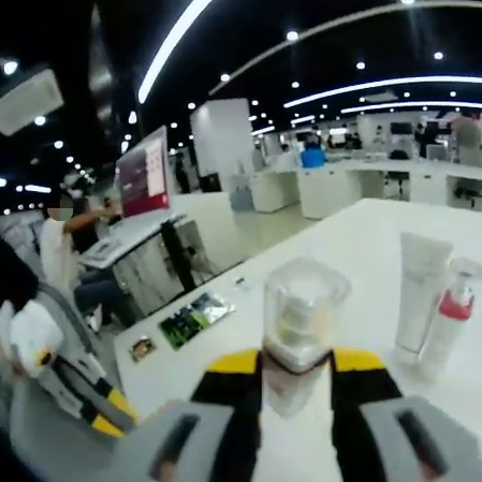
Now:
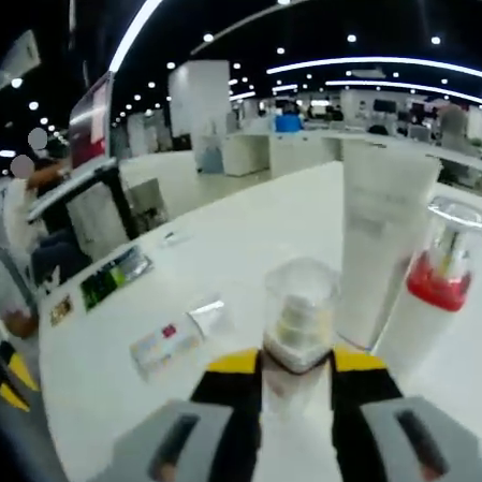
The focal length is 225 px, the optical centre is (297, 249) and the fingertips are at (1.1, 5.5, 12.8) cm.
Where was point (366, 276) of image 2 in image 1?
[416, 306]
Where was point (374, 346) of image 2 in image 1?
[421, 350]
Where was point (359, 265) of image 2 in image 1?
[412, 300]
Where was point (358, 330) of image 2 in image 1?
[412, 339]
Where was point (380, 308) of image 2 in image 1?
[426, 324]
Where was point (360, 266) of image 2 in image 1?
[413, 299]
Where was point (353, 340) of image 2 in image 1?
[409, 347]
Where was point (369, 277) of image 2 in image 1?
[418, 306]
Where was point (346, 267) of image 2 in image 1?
[404, 299]
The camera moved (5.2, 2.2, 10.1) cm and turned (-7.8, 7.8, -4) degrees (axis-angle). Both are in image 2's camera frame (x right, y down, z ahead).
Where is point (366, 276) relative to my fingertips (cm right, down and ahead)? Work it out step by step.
Same point in image 1: (416, 306)
Lens distortion: too large to triangulate
Depth ≈ 13.6 cm
Right of the camera ≈ 4.4 cm
Down from the camera ≈ 1.7 cm
From the fingertips = (right, down, depth) - fingertips = (4.4, 1.7, 13.6) - (1.1, 5.5, 12.8) = (3.3, -3.8, 0.8) cm
Is that point where the fingertips would close? no
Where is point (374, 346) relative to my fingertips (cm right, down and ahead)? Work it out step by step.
Same point in image 1: (421, 350)
Lens distortion: too large to triangulate
Depth ≈ 16.2 cm
Right of the camera ≈ 6.2 cm
Down from the camera ≈ 7.8 cm
From the fingertips = (right, down, depth) - fingertips = (6.2, 7.8, 16.2) - (1.1, 5.5, 12.8) = (5.1, 2.3, 3.4) cm
Is that point where the fingertips would close? no
